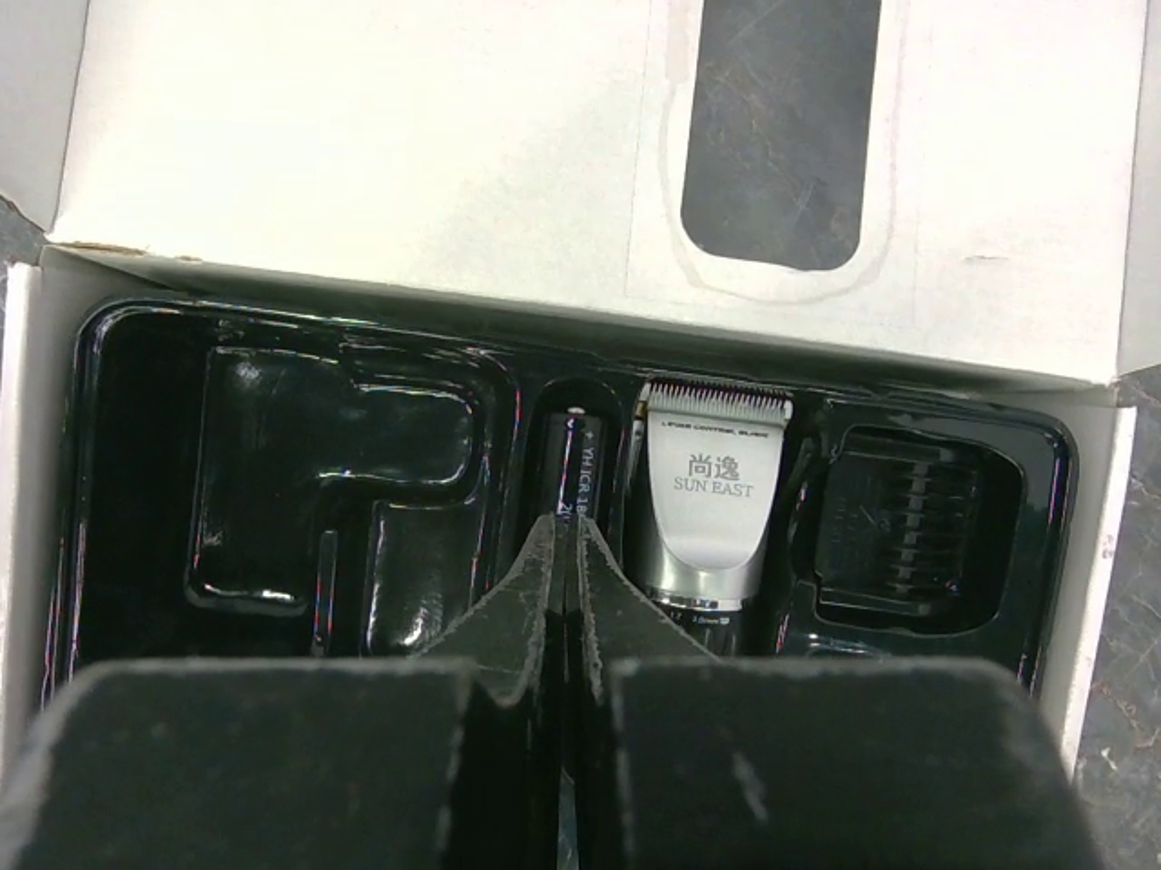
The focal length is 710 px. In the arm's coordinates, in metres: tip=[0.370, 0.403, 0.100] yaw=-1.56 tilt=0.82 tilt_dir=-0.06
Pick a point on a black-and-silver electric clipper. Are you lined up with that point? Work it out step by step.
Black-and-silver electric clipper: at (710, 517)
Spot straight below the gripper: (559, 511)
Error right in the image ≈ 0.041 m
Error up in the image ≈ -0.003 m
Image right, in the arm's axes = (cos(yaw), sin(yaw)) = (cos(-1.56), sin(-1.56)) = (0.011, -1.000)
Image up, in the arm's axes = (-sin(yaw), cos(yaw)) = (1.000, 0.011)
Move = error right × image right + error up × image up = 0.041 × (0.011, -1.000) + (-0.003) × (1.000, 0.011) = (-0.003, -0.041) m
Target = tip + move = (0.370, 0.403) + (-0.003, -0.041) = (0.367, 0.362) m
Length of the move = √((-0.003)² + (-0.041)²) = 0.041 m
Lined up (within 0.02 m)? 0.041 ≥ 0.02, so no
